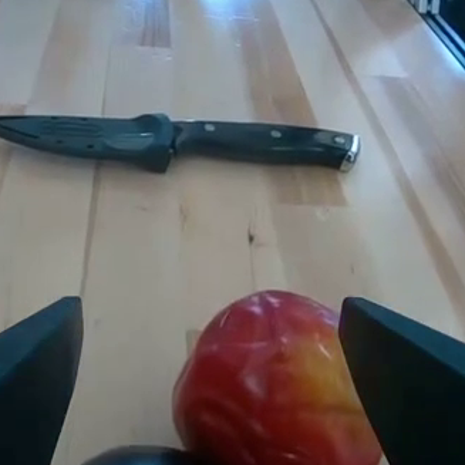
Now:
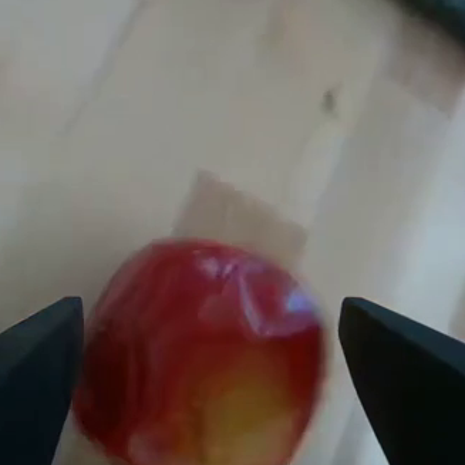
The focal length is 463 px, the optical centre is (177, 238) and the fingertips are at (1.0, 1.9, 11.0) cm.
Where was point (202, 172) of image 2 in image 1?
[190, 331]
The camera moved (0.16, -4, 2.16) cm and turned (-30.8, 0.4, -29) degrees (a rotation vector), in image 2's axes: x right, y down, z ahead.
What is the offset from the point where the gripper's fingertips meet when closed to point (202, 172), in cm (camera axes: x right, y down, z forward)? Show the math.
Match in image 1: (190, 331)
Lens distortion: small
Corrected for the turn = (190, 331) rotated by (30.8, -0.4, 29) degrees = (204, 79)
Shift in y = 79 - 172 = -93 px
Pixels from centre = 79 - 238 = -159 px
Depth = (focal length * move down - pixels from centre * move ahead) / shift = (463 * (-4) - (-159) * 2.16) / (-93) = (-1852 - (-343.44)) / (-93) = -1508.56 / (-93) = 16.2 cm
Right of the camera = (x - centre x) * depth / focal length = (202 - 177) * 16.2 / 463 = 0.9 cm
Down from the camera = (y - centre y) * depth / focal length = (172 - 238) * 16.2 / 463 = -2.3 cm
From the fingertips = (right, down, depth) - fingertips = (0.9, -2.3, 16.2) - (1.0, 1.9, 11.0) = (-0.1, -4.2, 5.2) cm
Is that point where the fingertips would close? no
